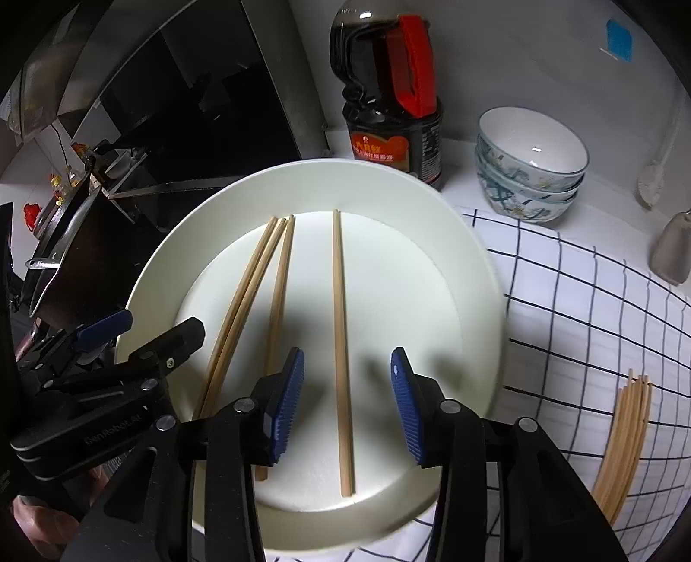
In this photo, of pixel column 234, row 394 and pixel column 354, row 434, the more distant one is pixel column 234, row 394.
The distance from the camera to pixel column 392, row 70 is 162 millimetres.
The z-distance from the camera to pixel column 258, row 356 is 198 millimetres.
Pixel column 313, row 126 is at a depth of 307 millimetres.
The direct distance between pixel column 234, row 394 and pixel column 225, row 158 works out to 343 millimetres.
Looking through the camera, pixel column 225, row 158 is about 342 millimetres away.
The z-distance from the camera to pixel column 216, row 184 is 391 millimetres.
